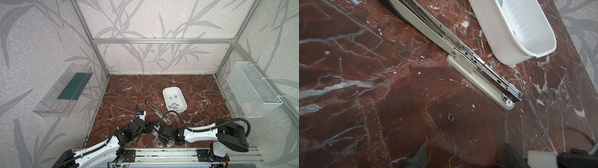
Q: With respect to the gripper, is the white tray at (506, 23) located on the left or on the right? Tell me briefly.
A: Right, that's it.
Q: how far is the long grey stapler at (460, 50) in front of gripper along the direction its pointing
Measure in millimetres. Tell me briefly.
A: Around 128 mm to go.
Q: How far forward, along the gripper's axis, is the white tray at (506, 23) from the tips of the jaws? Measure in millimetres. Tell me briefly.
A: Around 154 mm to go.
Q: Shift needed to aim at the long grey stapler at (460, 50), excluding any forward motion? Measure in millimetres. Answer in a sentence.
A: Shift 3 mm to the left and 45 mm up.
Q: Teleop check: in the wrist view, should I jog up or down to line up with the white tray at (506, 23), and how far? Measure in millimetres. Answer in a sentence.
A: The white tray at (506, 23) is 81 mm up.
